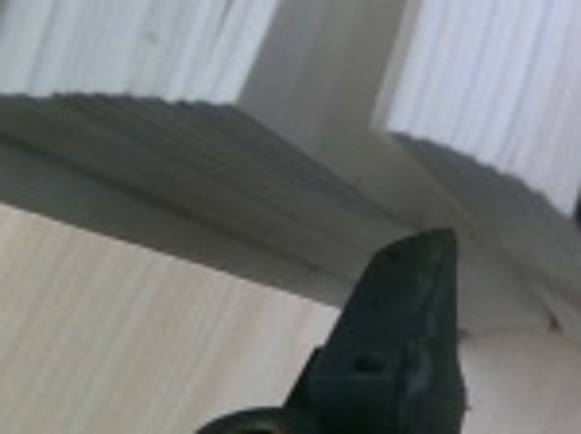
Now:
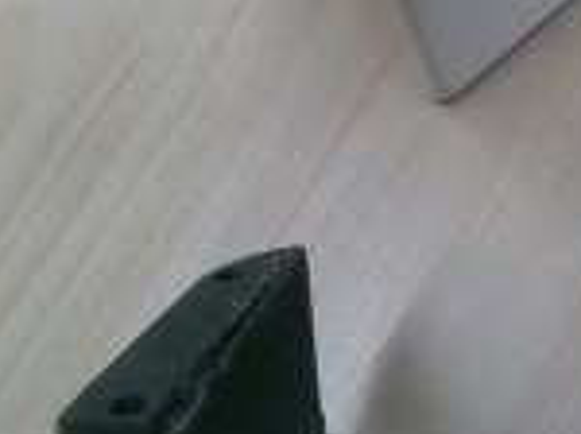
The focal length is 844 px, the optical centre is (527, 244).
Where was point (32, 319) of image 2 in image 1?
hidden
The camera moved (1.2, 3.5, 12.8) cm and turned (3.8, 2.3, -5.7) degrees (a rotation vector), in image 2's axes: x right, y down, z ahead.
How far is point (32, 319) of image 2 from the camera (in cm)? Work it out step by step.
Same point in image 1: hidden, so can't triangulate
Depth ≈ 13.0 cm
